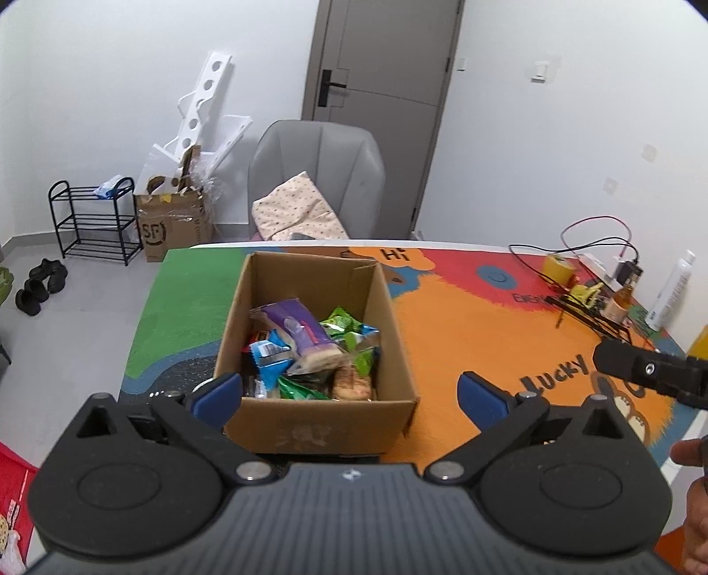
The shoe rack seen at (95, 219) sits 1686 millimeters from the camera.
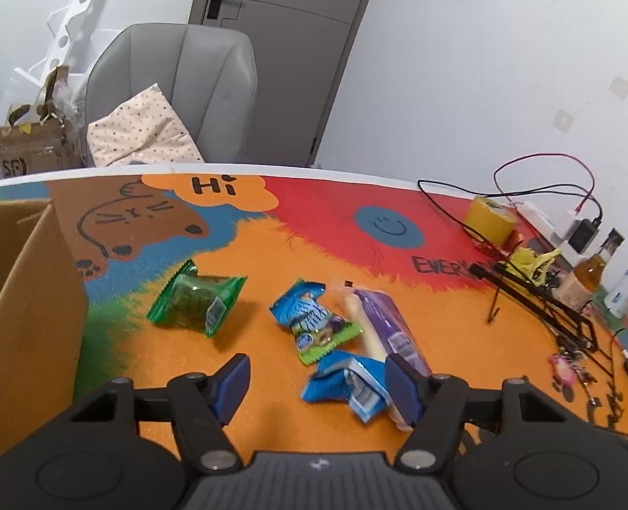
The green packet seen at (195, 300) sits 214 millimeters from the camera.
